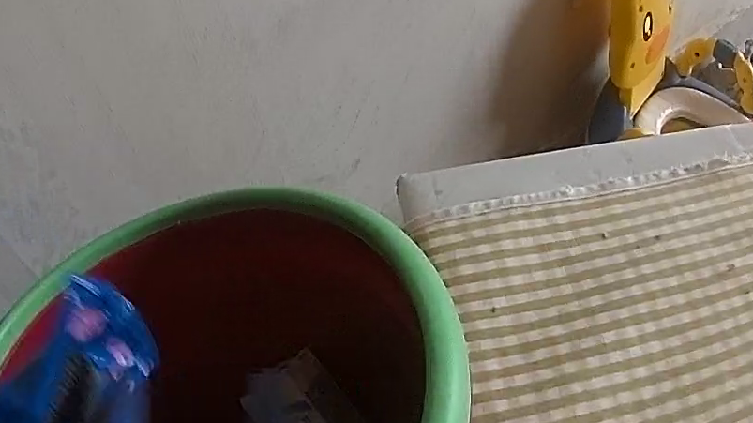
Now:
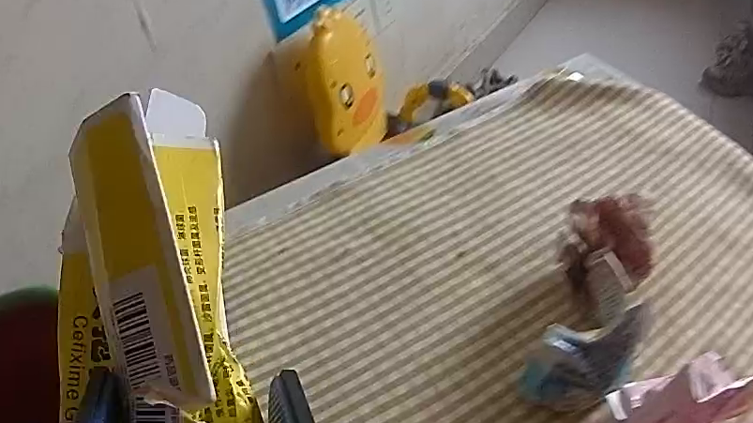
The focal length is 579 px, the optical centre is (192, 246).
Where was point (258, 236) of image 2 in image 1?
[625, 203]
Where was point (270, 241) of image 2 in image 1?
[640, 217]
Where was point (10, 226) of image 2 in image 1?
[243, 76]
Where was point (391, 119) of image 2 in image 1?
[668, 65]
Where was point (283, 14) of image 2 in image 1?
out of view
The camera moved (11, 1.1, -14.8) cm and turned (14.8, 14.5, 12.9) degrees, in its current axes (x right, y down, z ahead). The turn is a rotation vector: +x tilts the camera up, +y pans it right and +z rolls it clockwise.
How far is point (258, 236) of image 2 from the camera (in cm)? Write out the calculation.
In image 1: (625, 203)
Lens distortion: too large to triangulate
Estimated depth ≈ 44.4 cm
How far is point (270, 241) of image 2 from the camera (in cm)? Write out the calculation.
In image 1: (640, 217)
Lens distortion: too large to triangulate
Estimated depth ≈ 43.6 cm
